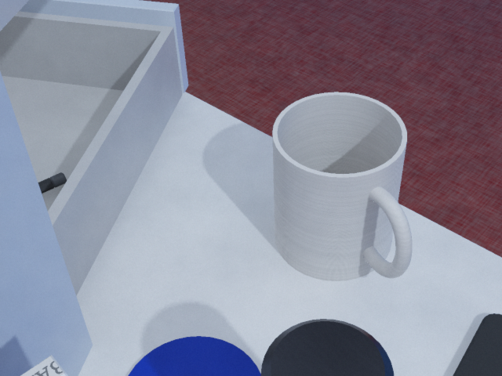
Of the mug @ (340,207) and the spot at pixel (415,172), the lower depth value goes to the mug @ (340,207).
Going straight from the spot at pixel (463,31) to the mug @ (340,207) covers 198.5 cm.
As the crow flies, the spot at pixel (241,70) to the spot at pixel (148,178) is 161.9 cm.
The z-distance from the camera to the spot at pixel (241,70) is 214.4 cm.
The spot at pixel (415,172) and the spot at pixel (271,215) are 132.4 cm apart.
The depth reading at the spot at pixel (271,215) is 52.9 cm.
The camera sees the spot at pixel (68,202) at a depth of 43.6 cm.
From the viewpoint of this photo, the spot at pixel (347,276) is 48.0 cm away.
